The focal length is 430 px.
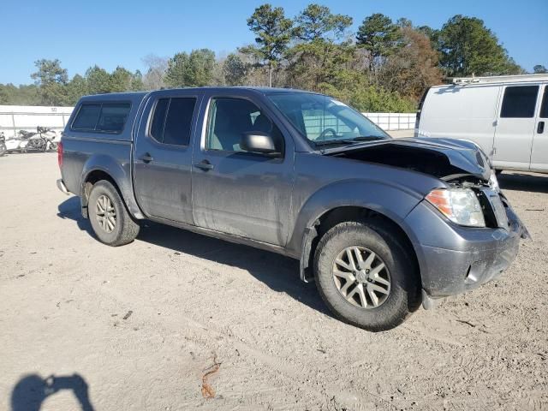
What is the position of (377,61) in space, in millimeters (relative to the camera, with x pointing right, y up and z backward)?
(14709, 20568, -61188)

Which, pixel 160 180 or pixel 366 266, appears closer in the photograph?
pixel 366 266

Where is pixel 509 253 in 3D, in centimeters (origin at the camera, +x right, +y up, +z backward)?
(176, -36, -321)

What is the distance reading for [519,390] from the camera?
8.55ft

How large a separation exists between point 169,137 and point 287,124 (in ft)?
5.11

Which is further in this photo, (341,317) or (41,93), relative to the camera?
(41,93)

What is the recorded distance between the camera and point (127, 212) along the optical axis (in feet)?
17.4

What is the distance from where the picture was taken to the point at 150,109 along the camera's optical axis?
4.96 metres

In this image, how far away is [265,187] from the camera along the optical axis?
378 cm

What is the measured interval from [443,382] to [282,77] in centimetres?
5026

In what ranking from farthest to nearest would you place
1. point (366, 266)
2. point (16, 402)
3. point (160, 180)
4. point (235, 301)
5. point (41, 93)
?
point (41, 93) > point (160, 180) > point (235, 301) > point (366, 266) > point (16, 402)

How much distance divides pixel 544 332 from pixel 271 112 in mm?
2790

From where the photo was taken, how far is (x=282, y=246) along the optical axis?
149 inches

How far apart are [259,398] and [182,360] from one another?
0.68 m

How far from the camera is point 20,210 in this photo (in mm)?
7863

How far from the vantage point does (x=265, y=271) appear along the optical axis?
464 cm

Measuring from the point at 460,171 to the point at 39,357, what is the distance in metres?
3.41

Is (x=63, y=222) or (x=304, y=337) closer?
(x=304, y=337)

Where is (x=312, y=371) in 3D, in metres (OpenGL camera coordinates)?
(0.26, -1.11, -2.86)

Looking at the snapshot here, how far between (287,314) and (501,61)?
88.8 meters

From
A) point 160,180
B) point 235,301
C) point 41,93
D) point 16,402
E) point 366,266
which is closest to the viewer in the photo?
point 16,402

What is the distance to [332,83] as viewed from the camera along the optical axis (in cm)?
4875

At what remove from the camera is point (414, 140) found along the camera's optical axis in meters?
3.57
